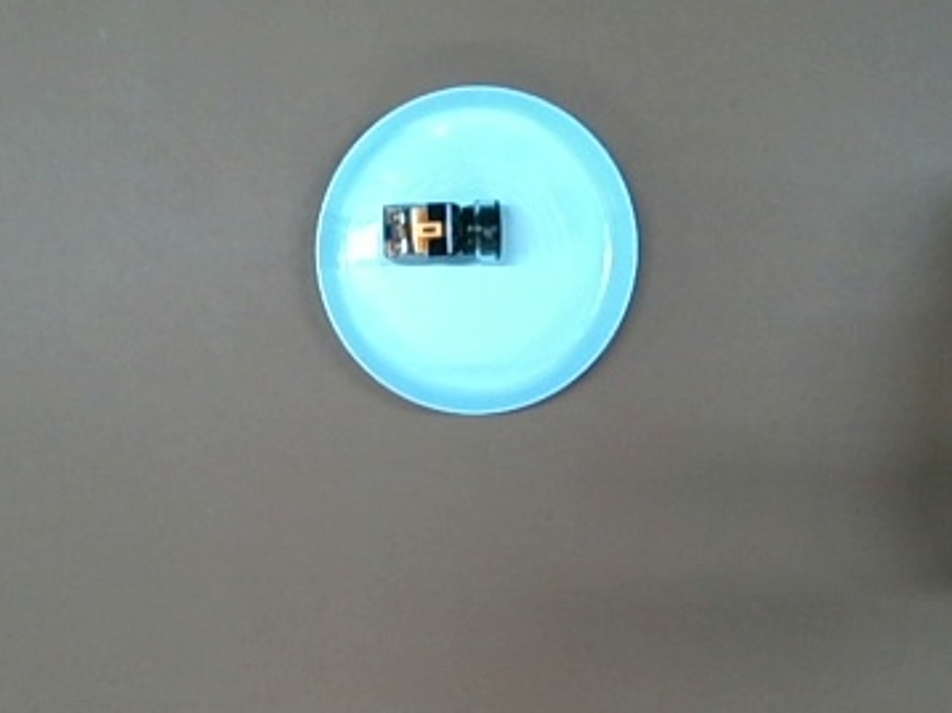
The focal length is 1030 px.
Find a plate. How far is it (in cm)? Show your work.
Location: (472, 339)
Edge pixels: (477, 86), (477, 413)
Size in the image = 413 - 86 = 327 px
True size ≈ 18.5 cm
Distance from the camera = focal length × true size / size in the image = 1030 × 18.5 / 327 = 58.3 cm
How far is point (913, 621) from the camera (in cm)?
63.8
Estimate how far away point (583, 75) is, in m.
0.592
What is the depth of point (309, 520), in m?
0.639
